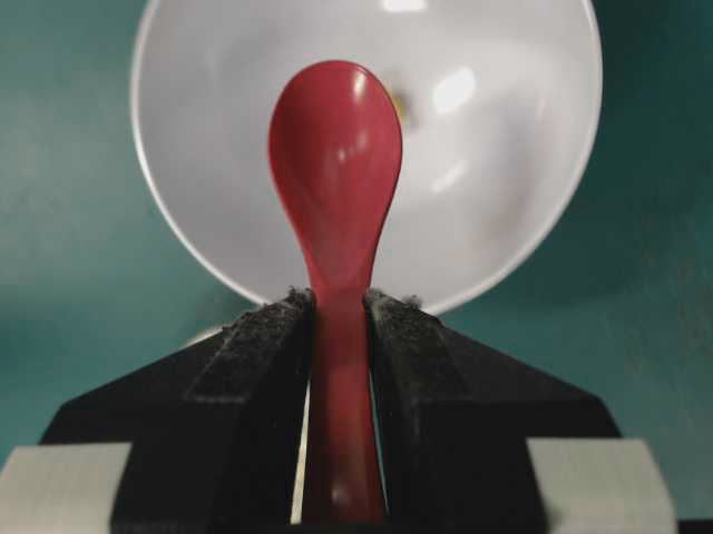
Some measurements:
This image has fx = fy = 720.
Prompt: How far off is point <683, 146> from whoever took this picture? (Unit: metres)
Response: 0.277 m

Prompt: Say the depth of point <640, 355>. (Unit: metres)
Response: 0.291 m

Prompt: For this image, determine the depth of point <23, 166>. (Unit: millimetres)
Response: 337 mm

